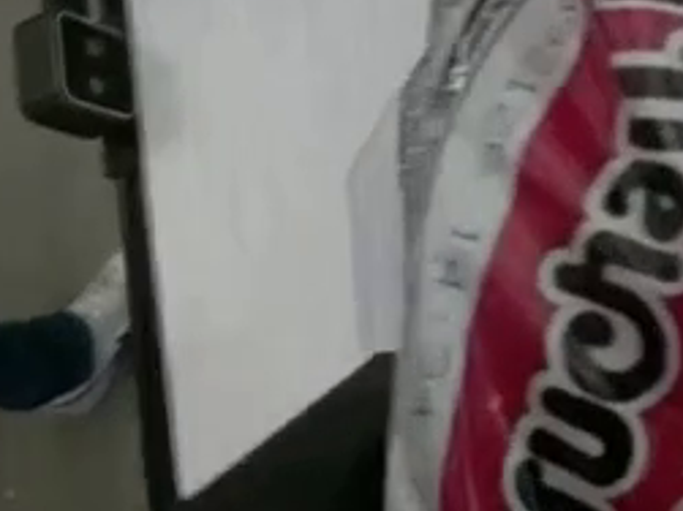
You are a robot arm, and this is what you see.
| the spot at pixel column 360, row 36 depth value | 0.370 metres. |
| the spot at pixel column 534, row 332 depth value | 0.067 metres. |
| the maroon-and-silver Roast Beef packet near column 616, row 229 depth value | 0.065 metres. |
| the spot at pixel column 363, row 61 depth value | 0.368 metres. |
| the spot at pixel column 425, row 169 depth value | 0.077 metres. |
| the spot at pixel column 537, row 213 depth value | 0.068 metres. |
